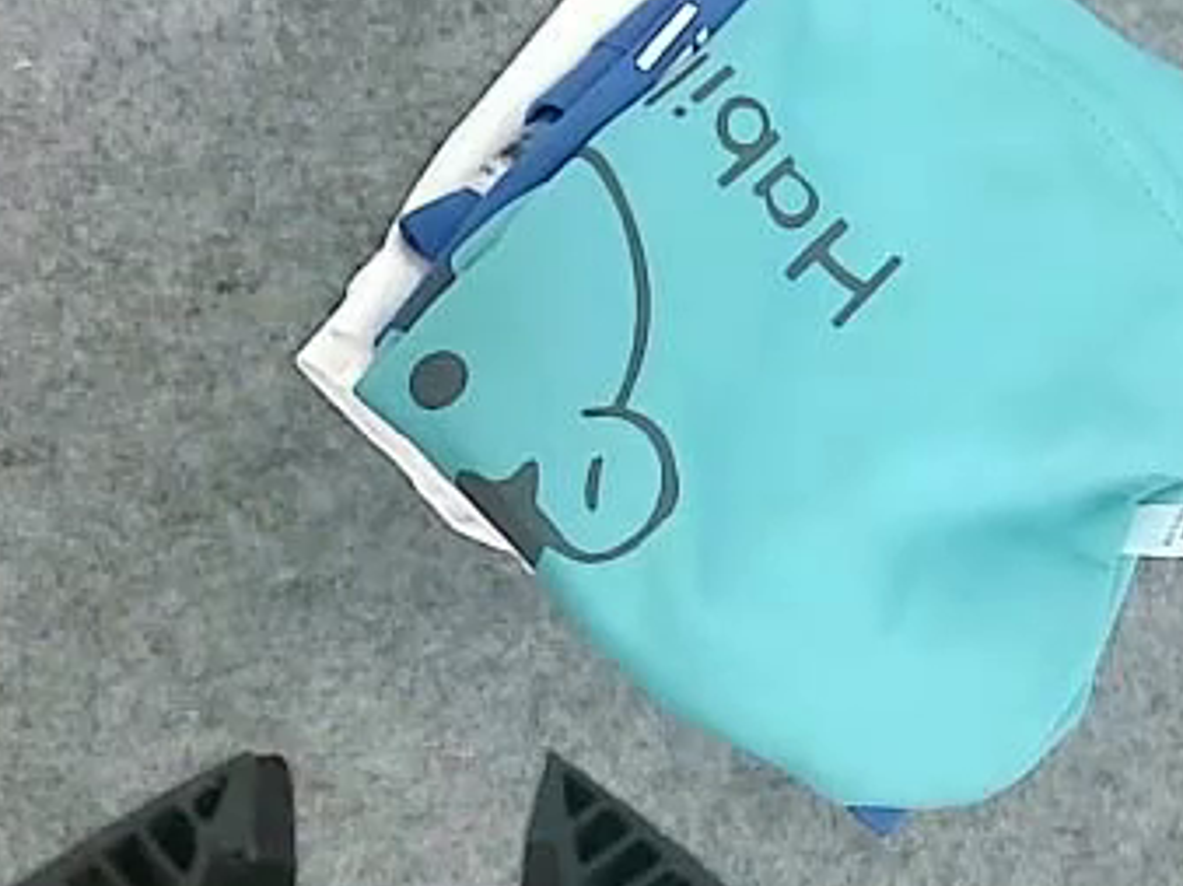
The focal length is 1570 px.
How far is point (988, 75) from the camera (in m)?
0.313
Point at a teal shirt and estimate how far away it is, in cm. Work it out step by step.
Position in the image: (932, 443)
Endpoints: (626, 666), (1118, 37)
Size in the image = √((1118 - 626)² + (666 - 37)²) = 799 px
True size ≈ 16.1 cm
Depth = focal length × true size / size in the image = 1570 × 16.1 / 799 = 31.6 cm
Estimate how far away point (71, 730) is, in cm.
29.8
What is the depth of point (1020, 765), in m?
0.298
